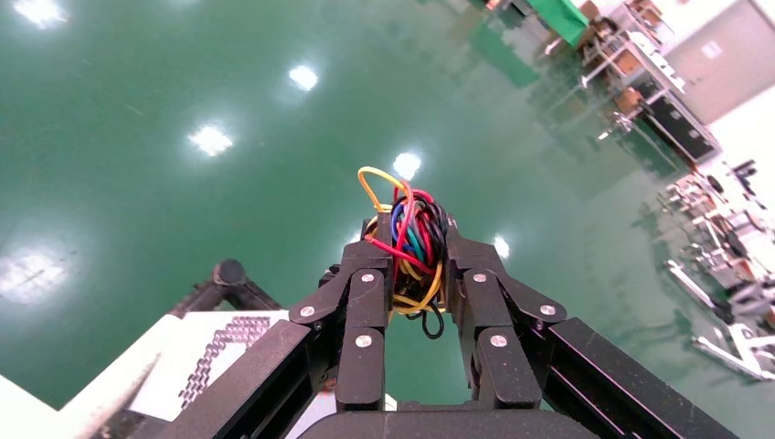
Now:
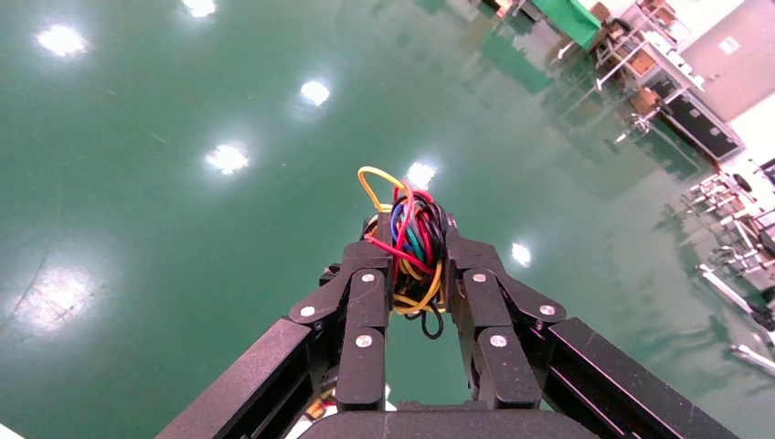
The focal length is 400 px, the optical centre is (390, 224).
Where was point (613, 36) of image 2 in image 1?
[601, 34]
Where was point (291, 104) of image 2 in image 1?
[278, 87]
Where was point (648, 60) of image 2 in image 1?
[633, 61]
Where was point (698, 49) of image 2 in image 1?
[682, 52]
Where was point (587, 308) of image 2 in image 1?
[557, 298]
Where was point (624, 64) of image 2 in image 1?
[610, 63]
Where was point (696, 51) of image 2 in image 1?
[680, 54]
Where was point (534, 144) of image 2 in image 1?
[516, 138]
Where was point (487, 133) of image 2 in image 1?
[470, 124]
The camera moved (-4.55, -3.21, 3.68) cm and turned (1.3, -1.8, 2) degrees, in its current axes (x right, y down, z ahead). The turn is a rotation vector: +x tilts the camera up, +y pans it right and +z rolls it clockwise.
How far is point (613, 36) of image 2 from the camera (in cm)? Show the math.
In image 1: (601, 34)
Lens distortion: small
With the camera's turn undone = (601, 34) rotated by (-1.3, 1.8, -2) degrees = (608, 34)
Disparity in x = 608 - 613 = -5 px, too small to triangulate
Depth by eye ~ 614.1 cm
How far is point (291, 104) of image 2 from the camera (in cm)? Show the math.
In image 1: (278, 87)
Lens distortion: small
With the camera's turn undone = (278, 87) rotated by (-1.3, 1.8, -2) degrees = (288, 102)
Disparity in x = 288 - 291 = -3 px, too small to triangulate
Depth by eye ~ 181.4 cm
